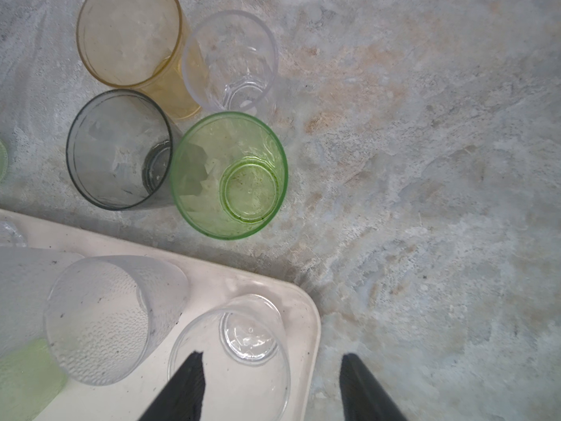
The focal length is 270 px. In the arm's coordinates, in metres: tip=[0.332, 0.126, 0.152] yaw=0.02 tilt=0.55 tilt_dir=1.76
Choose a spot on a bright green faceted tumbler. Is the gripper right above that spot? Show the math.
Bright green faceted tumbler: pixel (228, 178)
Going straight down, the gripper lands at: (287, 292)
Error right in the image ≈ -0.052 m
Error up in the image ≈ 0.094 m
Image right, in the arm's axes = (cos(yaw), sin(yaw)) = (cos(0.02), sin(0.02)) = (1.000, 0.020)
Image up, in the arm's axes = (-sin(yaw), cos(yaw)) = (-0.020, 1.000)
Move = error right × image right + error up × image up = -0.052 × (1.000, 0.020) + 0.094 × (-0.020, 1.000) = (-0.054, 0.093) m
Goal = tip + move = (0.332, 0.126) + (-0.054, 0.093) = (0.278, 0.219) m
Length of the move = √((-0.054)² + 0.093²) = 0.108 m
Lined up (within 0.02 m)? 0.108 ≥ 0.02, so no
